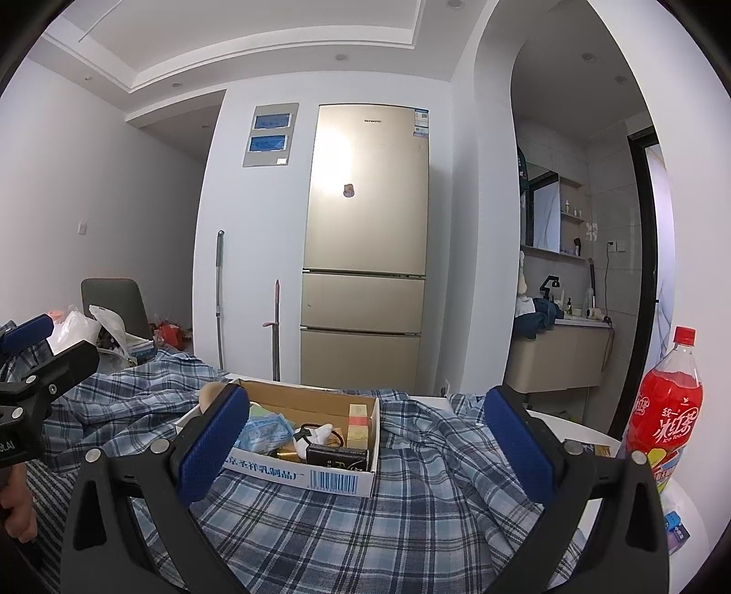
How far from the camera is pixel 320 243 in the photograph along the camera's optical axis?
1160mm

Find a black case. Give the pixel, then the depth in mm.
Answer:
[336, 457], 256 mm

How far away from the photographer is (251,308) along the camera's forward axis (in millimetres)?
1708

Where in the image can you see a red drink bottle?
(665, 411)

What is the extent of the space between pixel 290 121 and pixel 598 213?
2.354m

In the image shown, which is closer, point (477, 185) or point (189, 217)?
point (477, 185)

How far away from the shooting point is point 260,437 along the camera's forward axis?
0.277 metres

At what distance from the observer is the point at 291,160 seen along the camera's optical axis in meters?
1.602

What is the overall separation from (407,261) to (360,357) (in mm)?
459

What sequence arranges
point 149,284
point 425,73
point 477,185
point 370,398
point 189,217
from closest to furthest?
point 370,398
point 477,185
point 425,73
point 149,284
point 189,217

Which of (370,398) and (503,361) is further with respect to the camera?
(503,361)

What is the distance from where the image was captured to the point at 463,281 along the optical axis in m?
1.406

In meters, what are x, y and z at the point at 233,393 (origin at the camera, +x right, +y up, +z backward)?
(-0.050, -0.034, -0.096)

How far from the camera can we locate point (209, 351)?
174.1 centimetres

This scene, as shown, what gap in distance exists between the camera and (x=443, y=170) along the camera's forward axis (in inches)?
63.56

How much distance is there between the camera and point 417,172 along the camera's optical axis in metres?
1.119

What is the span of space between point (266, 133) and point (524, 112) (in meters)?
1.905

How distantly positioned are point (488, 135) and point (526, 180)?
1.094 feet

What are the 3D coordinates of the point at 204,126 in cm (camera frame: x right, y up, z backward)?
(-167.6, 186.7, -214.5)
